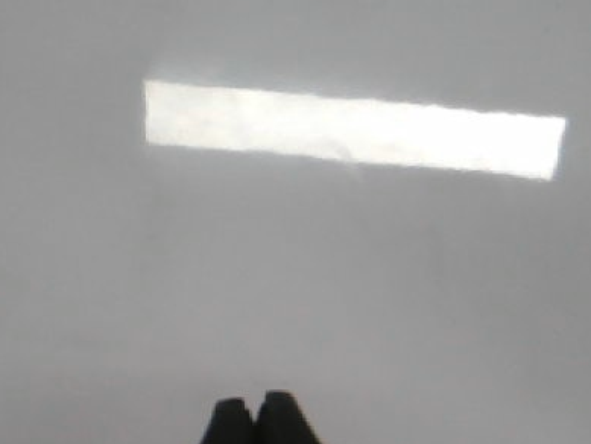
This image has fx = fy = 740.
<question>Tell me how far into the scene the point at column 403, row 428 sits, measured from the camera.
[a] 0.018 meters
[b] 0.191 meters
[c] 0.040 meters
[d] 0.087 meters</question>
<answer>[b]</answer>
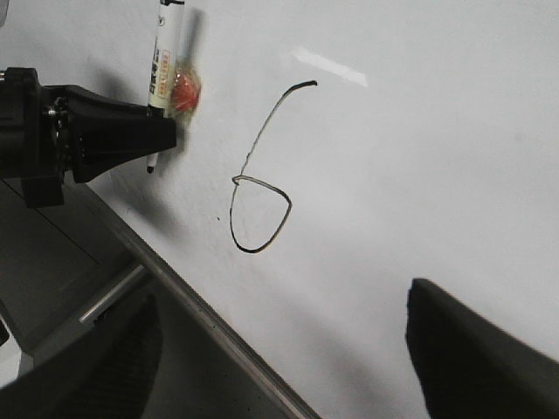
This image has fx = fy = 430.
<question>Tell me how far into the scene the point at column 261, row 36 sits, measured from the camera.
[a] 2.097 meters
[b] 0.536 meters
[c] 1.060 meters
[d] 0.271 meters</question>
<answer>[d]</answer>
